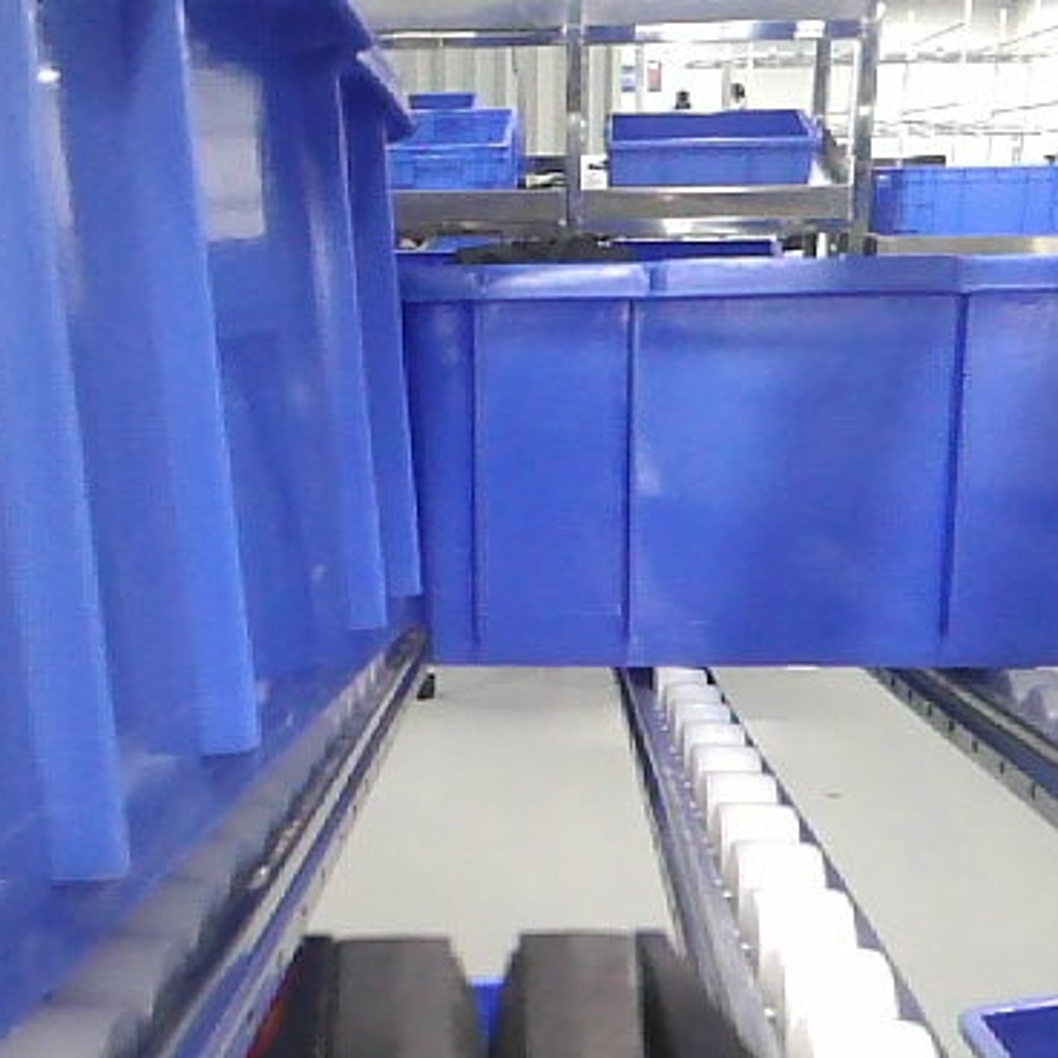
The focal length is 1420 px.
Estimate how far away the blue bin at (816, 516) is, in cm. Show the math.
Physical span ≈ 16.9 cm
Endpoints: (816, 263), (816, 662)
Apparent span = 662 - 263 = 399 px
Distance = focal length * physical span / apparent span = 1420 * 16.9 / 399 = 60.1 cm
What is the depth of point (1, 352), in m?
0.209
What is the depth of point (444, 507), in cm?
61.5
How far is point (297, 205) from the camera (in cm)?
40.1
